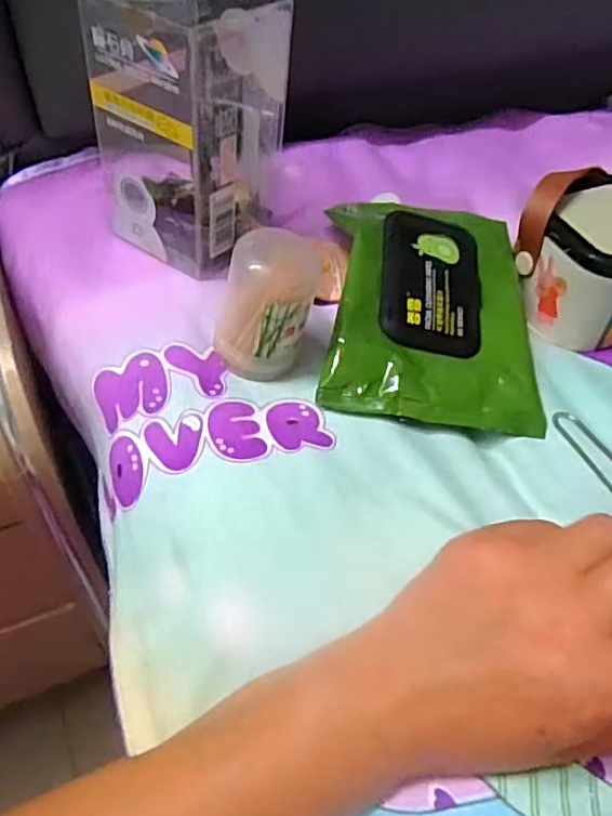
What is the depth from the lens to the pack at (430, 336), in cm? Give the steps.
Edge pixels: (430, 209), (430, 425)
Actual span across the line of sight: about 12.6 cm
Apparent span = 425 - 209 = 216 px
Focal length: about 650 px
Depth = focal length * actual span / apparent span = 650 * 12.6 / 216 = 37.9 cm
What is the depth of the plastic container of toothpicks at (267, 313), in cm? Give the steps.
Edge pixels: (284, 229), (246, 378)
Actual span across the line of sight: about 7.9 cm
Apparent span = sqrt((284 - 246)^2 + (378 - 229)^2) = 154 px
Depth = focal length * actual span / apparent span = 650 * 7.9 / 154 = 33.3 cm
